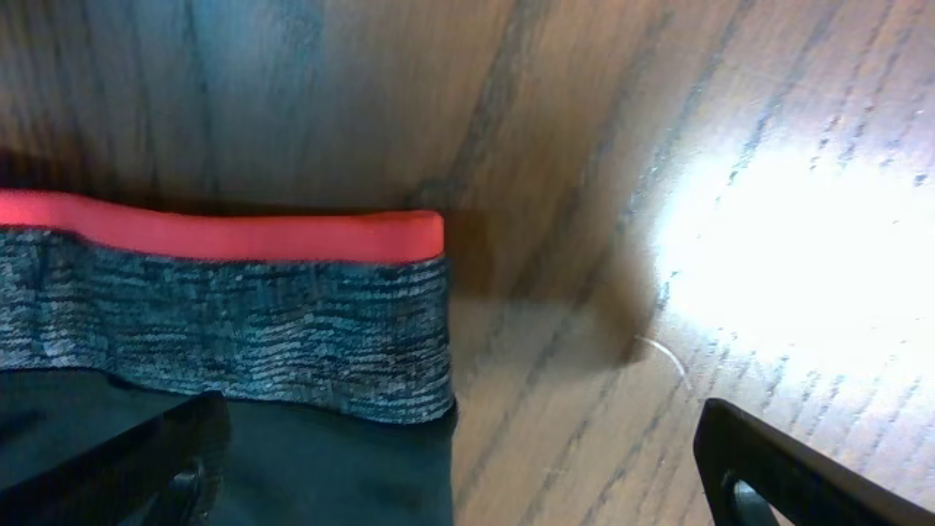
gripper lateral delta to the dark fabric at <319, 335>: 3cm to the left.
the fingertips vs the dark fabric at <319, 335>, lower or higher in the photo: Lower.
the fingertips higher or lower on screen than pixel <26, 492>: Higher.
